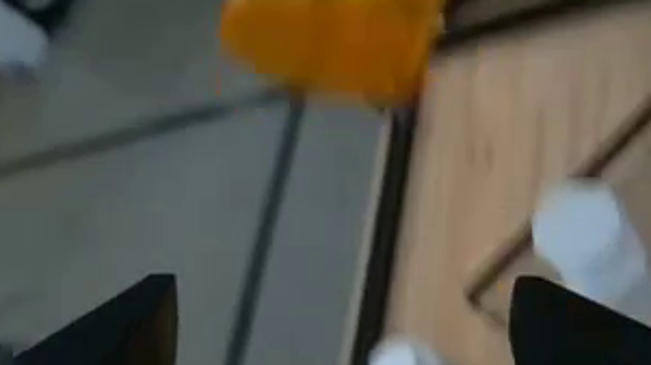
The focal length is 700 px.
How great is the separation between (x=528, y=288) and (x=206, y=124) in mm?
2556

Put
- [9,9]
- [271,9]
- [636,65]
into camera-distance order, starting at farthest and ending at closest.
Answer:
[9,9], [636,65], [271,9]

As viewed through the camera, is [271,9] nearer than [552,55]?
Yes

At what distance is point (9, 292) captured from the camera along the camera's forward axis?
9.464ft

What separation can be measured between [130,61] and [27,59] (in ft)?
3.530

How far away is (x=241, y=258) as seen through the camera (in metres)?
2.116

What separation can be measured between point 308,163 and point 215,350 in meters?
0.621

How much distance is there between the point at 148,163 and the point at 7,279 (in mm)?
872

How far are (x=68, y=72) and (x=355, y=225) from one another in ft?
7.809

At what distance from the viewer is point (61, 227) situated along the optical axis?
2887 millimetres

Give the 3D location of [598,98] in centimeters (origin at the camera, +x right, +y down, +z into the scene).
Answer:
(23.2, -7.2, 60.8)

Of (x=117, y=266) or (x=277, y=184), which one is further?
(x=117, y=266)

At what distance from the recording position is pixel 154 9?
334.3 centimetres

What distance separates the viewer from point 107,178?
9.380 ft

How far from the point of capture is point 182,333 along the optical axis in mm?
2106

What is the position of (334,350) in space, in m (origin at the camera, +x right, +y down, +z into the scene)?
(0.019, 0.419, 1.736)

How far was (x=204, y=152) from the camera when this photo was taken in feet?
8.226

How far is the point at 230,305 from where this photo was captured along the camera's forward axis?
204.0cm

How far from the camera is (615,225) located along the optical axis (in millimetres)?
300

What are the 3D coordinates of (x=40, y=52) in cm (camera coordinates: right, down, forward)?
(-166.7, -75.5, 400.7)

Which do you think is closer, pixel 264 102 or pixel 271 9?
pixel 271 9

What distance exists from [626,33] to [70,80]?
3.387m

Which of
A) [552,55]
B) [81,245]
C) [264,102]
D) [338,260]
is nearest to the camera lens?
[552,55]
